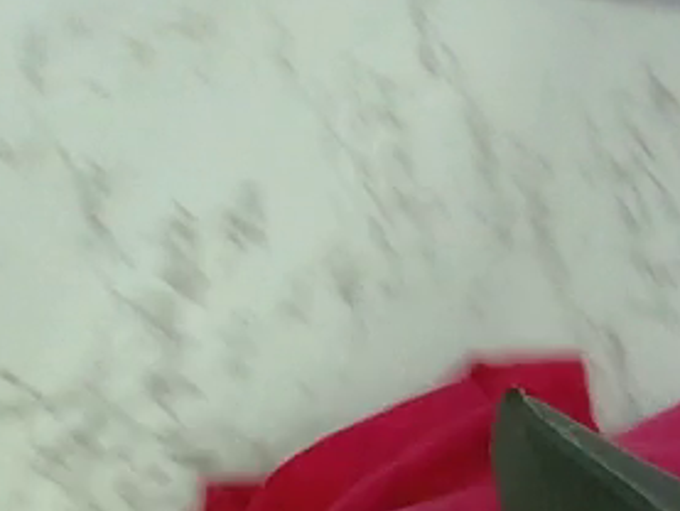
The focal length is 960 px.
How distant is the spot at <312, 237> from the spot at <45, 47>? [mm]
272 mm
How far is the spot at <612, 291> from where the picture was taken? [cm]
55.1 cm
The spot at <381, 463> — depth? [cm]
47.4 cm
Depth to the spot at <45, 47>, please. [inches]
27.5 in
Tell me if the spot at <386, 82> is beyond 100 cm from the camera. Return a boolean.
false
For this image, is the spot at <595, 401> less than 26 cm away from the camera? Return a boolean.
false
